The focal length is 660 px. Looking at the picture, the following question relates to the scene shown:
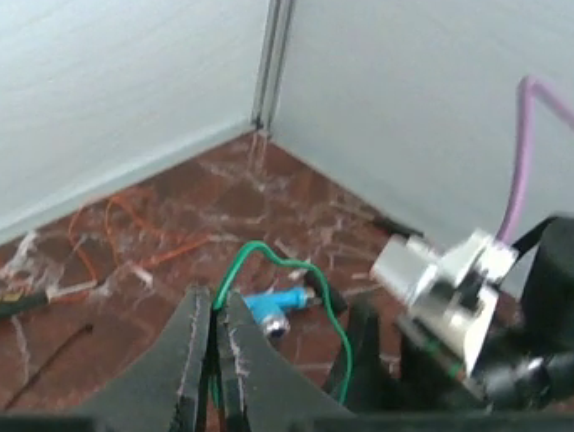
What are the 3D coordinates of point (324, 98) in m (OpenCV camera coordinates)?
(0.059, -0.191, 1.082)

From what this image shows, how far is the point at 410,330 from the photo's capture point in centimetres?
40.5

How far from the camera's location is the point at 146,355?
0.10 metres

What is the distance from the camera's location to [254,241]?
910 mm

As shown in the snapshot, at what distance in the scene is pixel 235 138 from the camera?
109.8 cm

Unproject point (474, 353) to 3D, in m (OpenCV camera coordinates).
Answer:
(0.102, 0.076, 0.374)

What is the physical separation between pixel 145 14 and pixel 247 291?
0.38 m

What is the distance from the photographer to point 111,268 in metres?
0.82

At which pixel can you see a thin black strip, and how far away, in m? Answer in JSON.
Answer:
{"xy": [56, 353], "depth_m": 0.712}

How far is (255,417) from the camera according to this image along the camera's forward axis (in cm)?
7.7

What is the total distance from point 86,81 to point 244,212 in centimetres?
28.9

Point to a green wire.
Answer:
[264,247]

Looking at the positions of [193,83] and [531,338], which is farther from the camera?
[193,83]

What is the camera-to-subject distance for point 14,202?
0.84 meters

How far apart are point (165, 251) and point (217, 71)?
32.1cm

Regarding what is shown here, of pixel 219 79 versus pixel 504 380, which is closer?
pixel 504 380

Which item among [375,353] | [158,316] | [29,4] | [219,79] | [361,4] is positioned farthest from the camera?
[219,79]

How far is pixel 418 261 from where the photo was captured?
0.37 metres

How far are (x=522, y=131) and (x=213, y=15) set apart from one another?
1.486 ft

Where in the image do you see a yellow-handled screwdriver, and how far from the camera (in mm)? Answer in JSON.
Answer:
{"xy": [14, 305], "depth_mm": 729}
